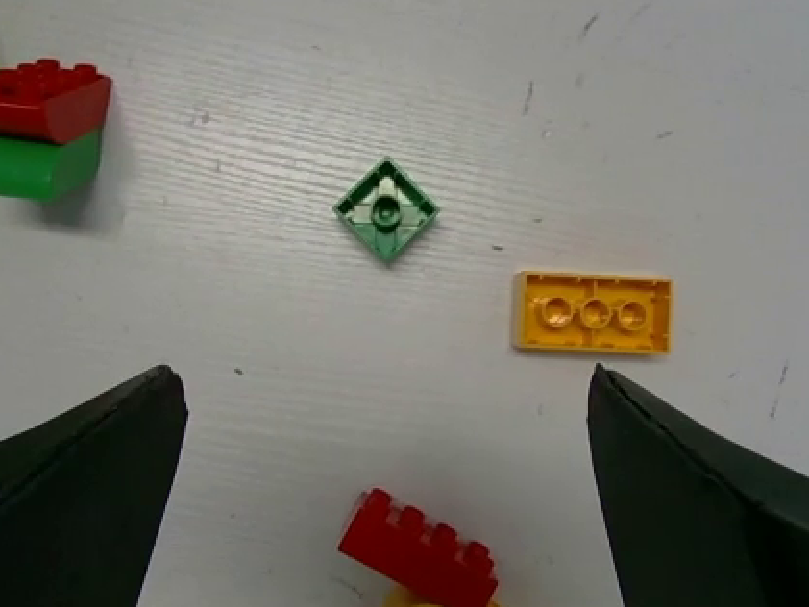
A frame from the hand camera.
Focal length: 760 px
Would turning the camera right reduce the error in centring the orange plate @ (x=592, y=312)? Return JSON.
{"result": "yes"}
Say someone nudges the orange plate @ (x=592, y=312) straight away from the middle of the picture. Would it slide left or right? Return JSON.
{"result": "right"}
